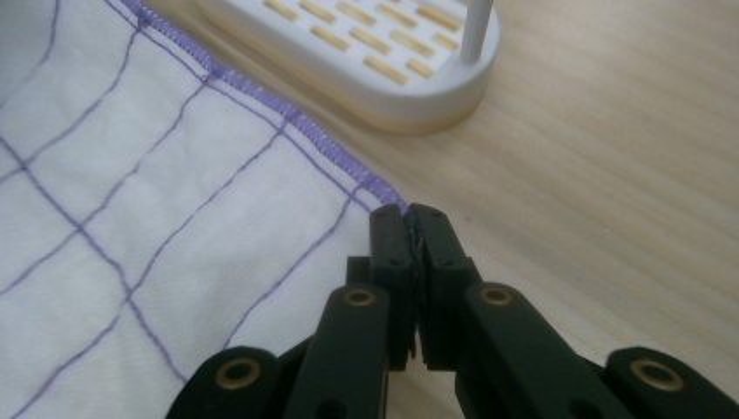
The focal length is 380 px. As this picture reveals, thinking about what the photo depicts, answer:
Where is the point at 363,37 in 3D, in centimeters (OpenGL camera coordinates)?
(-0.2, 7.5, -16.6)

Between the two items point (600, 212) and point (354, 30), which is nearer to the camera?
point (600, 212)

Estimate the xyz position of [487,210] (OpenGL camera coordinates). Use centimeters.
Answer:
(4.5, 0.0, -14.3)

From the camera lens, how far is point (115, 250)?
14.9 cm

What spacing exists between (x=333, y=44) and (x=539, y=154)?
0.098m

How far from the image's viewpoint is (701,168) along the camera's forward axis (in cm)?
14.2

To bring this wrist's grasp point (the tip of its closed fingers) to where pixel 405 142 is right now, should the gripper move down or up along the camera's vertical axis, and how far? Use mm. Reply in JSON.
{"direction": "up", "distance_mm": 34}

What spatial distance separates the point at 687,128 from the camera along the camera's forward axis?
0.149m

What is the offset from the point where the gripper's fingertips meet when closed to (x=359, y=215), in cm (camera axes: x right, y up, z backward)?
(-1.2, 0.4, -1.7)

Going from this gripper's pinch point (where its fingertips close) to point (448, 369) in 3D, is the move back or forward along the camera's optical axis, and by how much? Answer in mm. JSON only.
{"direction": "back", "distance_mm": 36}

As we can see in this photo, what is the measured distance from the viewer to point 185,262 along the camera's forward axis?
138mm

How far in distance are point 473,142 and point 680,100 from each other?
0.087 m

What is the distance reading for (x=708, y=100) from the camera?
15.3cm

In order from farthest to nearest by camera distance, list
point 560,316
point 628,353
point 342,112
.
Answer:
point 342,112, point 560,316, point 628,353

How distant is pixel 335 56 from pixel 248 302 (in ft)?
0.319

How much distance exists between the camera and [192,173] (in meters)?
0.155

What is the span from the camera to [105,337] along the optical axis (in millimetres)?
137

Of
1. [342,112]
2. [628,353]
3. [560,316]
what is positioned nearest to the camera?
[628,353]

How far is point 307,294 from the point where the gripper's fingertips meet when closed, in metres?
0.034

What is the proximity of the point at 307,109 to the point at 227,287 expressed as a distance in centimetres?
8.5

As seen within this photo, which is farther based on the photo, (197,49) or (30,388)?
(197,49)

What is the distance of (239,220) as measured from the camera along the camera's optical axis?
13.4 centimetres

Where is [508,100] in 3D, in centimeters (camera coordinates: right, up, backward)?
(5.9, 4.7, -16.1)

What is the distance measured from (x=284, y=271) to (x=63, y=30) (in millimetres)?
186

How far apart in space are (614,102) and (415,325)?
0.136 metres

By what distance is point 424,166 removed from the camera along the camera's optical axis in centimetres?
15.3

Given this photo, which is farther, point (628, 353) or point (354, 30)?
point (354, 30)
